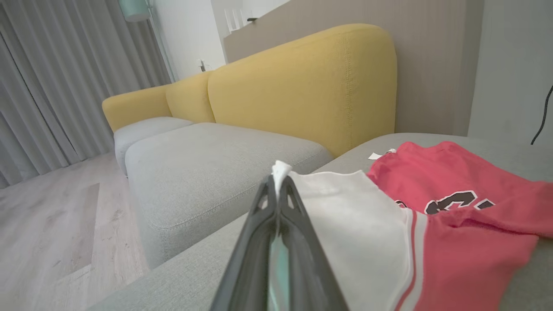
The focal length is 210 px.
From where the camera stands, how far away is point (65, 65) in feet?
7.780

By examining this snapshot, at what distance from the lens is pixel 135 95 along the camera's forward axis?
7.234ft

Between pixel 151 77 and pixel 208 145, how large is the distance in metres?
2.913

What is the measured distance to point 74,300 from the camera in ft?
2.249

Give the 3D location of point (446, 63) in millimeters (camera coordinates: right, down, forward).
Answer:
(545, -327, 654)

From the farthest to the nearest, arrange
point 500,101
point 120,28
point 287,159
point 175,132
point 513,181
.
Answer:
1. point 120,28
2. point 175,132
3. point 500,101
4. point 287,159
5. point 513,181

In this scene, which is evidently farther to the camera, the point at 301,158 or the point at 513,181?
the point at 301,158

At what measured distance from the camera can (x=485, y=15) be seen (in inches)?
27.93

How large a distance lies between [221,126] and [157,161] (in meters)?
0.478

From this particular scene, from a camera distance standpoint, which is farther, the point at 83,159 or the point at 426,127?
the point at 83,159

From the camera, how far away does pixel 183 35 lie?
2115mm

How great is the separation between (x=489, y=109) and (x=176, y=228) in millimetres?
1165

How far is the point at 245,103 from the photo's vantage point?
107.4 cm

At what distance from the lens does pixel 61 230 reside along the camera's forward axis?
1127 mm

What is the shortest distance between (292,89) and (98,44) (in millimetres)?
3126

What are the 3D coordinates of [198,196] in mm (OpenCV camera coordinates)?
(-179, 72, 481)

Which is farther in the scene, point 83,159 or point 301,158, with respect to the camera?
point 83,159

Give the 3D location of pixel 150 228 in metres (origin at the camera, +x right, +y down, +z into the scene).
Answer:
(-0.270, 0.137, 0.447)

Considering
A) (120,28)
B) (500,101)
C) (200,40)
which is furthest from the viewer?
(120,28)

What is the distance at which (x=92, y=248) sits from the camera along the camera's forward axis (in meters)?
0.933

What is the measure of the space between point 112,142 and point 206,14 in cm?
223.3

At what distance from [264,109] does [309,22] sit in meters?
0.470

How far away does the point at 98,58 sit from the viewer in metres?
2.548
